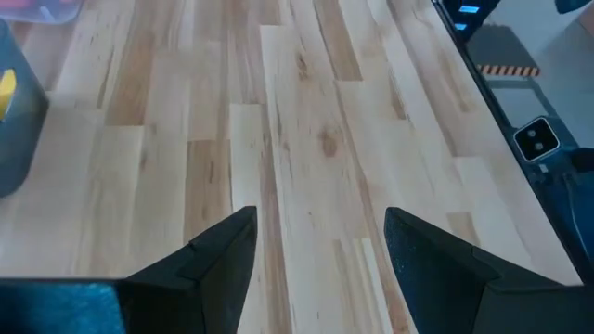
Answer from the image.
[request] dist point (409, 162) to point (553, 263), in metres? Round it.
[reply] 0.19 m
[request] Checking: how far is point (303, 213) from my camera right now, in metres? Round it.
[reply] 0.30 m
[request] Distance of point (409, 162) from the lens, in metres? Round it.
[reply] 0.35 m
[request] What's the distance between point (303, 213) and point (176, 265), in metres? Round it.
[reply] 0.24 m
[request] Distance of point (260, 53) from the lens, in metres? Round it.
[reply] 0.40 m
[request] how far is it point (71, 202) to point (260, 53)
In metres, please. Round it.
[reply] 0.27 m
